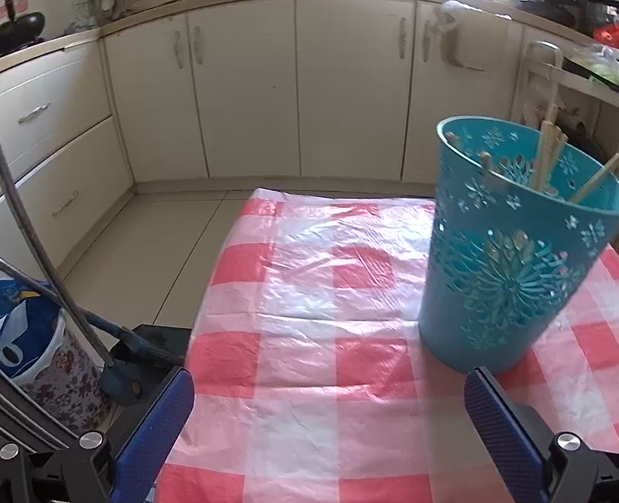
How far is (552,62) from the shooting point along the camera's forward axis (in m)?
0.65

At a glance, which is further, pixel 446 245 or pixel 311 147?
pixel 311 147

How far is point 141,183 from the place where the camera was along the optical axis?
1333mm

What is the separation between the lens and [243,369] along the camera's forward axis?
23.1 centimetres

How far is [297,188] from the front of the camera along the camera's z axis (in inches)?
50.87

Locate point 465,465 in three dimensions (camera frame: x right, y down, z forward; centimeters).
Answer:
(9.9, 13.6, 16.7)

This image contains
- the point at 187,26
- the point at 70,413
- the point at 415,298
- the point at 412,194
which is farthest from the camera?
the point at 412,194

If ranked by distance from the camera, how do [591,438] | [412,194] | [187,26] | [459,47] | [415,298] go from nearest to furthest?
[591,438] → [415,298] → [459,47] → [187,26] → [412,194]

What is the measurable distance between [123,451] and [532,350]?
0.29 metres

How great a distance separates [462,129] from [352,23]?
0.91 metres

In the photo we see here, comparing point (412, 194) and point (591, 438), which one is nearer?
point (591, 438)

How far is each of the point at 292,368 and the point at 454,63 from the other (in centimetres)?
102.4

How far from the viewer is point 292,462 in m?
0.18

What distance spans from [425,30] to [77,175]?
1.25 meters

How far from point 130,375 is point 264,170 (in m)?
0.89

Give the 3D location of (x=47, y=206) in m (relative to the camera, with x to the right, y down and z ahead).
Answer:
(-0.842, -0.161, 0.833)

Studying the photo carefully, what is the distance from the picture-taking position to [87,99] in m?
0.94

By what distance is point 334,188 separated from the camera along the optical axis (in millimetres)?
1272

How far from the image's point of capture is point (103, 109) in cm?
104.7

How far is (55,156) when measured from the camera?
0.84m

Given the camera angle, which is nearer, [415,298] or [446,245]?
[446,245]

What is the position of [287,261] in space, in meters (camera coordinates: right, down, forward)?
(-0.021, 0.009, 0.322)

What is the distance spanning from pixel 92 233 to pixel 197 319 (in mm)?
1125
